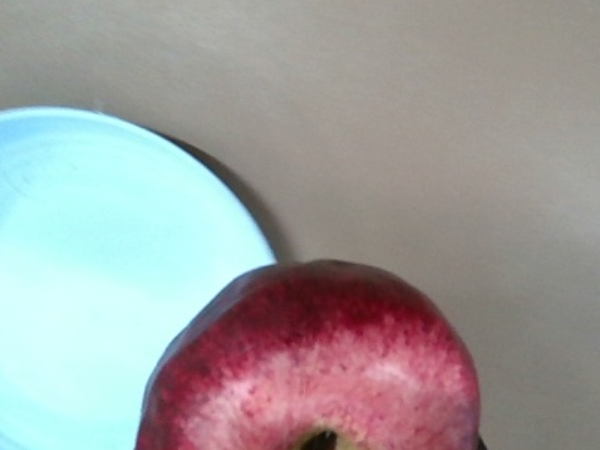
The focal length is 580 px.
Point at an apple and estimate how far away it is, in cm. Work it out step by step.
Position in the image: (308, 431)
Edge pixels: (139, 429), (477, 429)
Apparent size = 477 - 139 = 338 px
Real size: about 7.1 cm
Depth = focal length * real size / apparent size = 580 * 7.1 / 338 = 12.2 cm
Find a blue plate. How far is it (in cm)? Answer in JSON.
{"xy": [51, 242], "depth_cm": 26.8}
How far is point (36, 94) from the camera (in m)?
0.258
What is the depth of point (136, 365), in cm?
28.1
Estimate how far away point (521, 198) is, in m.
0.270
